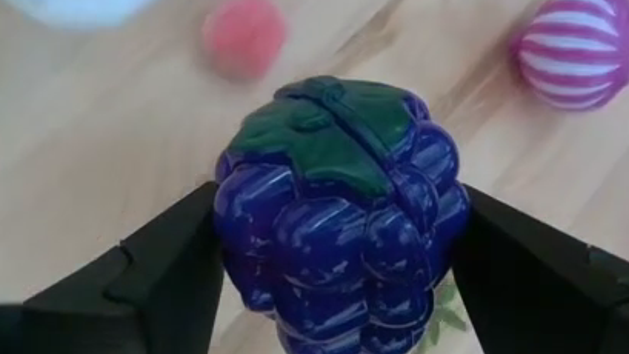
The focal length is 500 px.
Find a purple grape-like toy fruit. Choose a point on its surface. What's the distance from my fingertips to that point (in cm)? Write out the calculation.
Where the fingertips would meet: at (344, 209), depth ≈ 11.0 cm
Purple grape-like toy fruit: at (339, 219), depth ≈ 7.4 cm
Forward = object depth - fingertip depth = 7.4 - 11.0 = -3.6 cm
Right of the fingertips ≈ -0.4 cm
Down from the fingertips ≈ -0.5 cm
Total distance = sqrt(forward^2 + right^2 + down^2) = sqrt((-3.6)^2 + (-0.4)^2 + (-0.5)^2) = 3.7 cm
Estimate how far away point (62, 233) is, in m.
0.168
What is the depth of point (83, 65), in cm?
17.3
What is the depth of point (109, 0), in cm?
17.7
